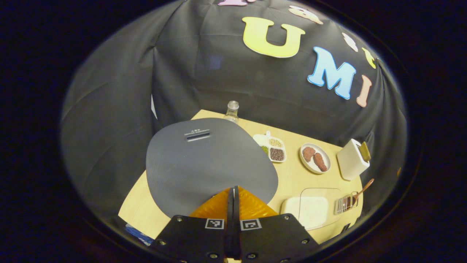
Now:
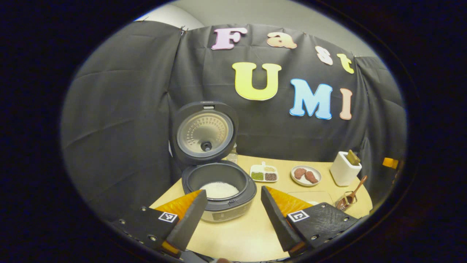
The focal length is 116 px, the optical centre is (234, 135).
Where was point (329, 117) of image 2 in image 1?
[347, 97]
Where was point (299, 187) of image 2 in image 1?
[307, 173]
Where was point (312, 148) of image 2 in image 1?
[322, 125]
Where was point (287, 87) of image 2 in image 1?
[309, 52]
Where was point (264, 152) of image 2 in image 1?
[268, 120]
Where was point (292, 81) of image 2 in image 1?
[316, 48]
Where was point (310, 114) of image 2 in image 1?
[329, 87]
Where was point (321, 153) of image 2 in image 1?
[330, 133]
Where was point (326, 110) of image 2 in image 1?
[346, 89]
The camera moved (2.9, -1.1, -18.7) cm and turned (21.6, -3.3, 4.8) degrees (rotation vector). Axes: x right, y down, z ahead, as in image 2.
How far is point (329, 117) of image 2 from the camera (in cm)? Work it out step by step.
In image 1: (347, 97)
Lens distortion: too large to triangulate
Depth by eye ≈ 70.7 cm
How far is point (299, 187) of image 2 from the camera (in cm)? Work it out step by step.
In image 1: (307, 173)
Lens distortion: too large to triangulate
Depth by eye ≈ 51.1 cm
